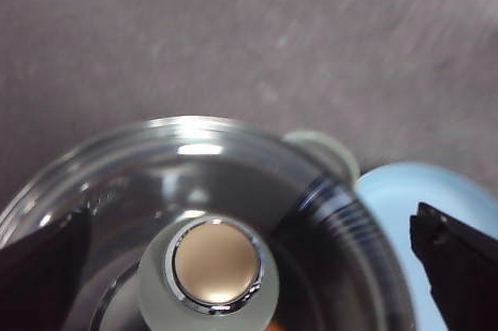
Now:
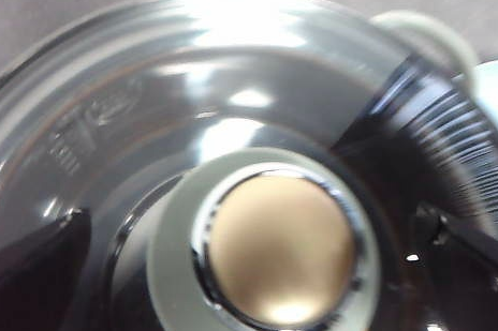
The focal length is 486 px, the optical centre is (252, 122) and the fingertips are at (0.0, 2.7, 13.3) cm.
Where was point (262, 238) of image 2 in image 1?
[204, 256]
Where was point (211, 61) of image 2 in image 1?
[177, 168]
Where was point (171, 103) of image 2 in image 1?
[146, 198]
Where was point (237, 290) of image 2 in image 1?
[190, 285]
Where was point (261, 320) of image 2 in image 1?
[205, 301]
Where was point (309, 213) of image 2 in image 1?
[231, 242]
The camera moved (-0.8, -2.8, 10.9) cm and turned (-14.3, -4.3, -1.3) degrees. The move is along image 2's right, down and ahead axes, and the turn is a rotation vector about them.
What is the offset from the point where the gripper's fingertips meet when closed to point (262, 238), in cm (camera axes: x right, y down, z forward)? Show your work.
Match in image 1: (204, 256)
Lens distortion: small
Corrected for the turn = (204, 256) rotated by (14.3, 4.3, 1.3) degrees = (240, 130)
Disparity in y = 130 - 238 = -108 px
Pixels from centre = 130 - 122 = 8 px
Depth = (focal length · move down - pixels from centre · move ahead) / disparity = (486 · (-2.8) - 8 · 10.9) / (-108) = (-1360.8 - 87.2) / (-108) = -1448 / (-108) = 13.4 cm
Right of the camera = (x - centre x) · depth / focal length = (262 - 252) · 13.4 / 486 = 0.3 cm
Down from the camera = (y - centre y) · depth / focal length = (238 - 122) · 13.4 / 486 = 3.2 cm
From the fingertips = (right, down, depth) - fingertips = (0.3, 3.2, 13.4) - (0.0, 2.7, 13.3) = (0.3, 0.5, 0.1) cm
Between the fingers? yes
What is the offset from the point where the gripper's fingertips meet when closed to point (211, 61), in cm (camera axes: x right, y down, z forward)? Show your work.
Match in image 1: (177, 168)
Lens distortion: small, but the parallax is too slight for a reliable depth
Estimated depth ≈ 21.9 cm
Right of the camera = (x - centre x) · depth / focal length = (211 - 252) · 21.9 / 486 = -1.8 cm
Down from the camera = (y - centre y) · depth / focal length = (61 - 122) · 21.9 / 486 = -2.7 cm
From the fingertips = (right, down, depth) - fingertips = (-1.8, -2.7, 21.9) - (0.0, 2.7, 13.3) = (-1.8, -5.4, 8.6) cm
Between the fingers? no
